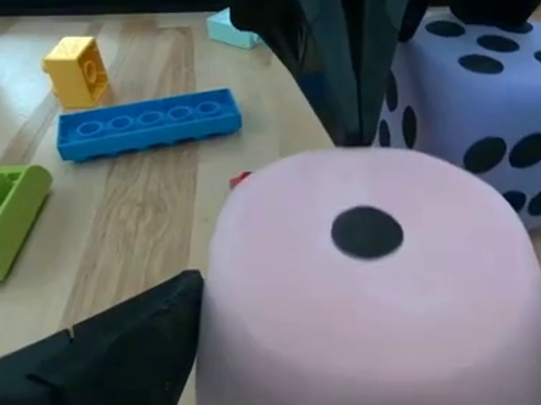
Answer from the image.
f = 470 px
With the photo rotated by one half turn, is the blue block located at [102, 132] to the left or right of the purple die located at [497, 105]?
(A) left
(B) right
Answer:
(B)
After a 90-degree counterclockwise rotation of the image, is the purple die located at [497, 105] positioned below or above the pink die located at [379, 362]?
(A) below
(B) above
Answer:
(B)
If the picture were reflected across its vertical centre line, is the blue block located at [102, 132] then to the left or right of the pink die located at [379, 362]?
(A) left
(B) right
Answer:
(B)
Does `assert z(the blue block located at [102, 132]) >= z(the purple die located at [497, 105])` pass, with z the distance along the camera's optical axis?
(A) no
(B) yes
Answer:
(B)
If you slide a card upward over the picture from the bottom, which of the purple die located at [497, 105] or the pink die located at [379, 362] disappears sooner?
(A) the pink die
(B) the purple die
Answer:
(A)
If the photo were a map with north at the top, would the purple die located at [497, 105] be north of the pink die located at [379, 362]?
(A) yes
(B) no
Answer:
(A)
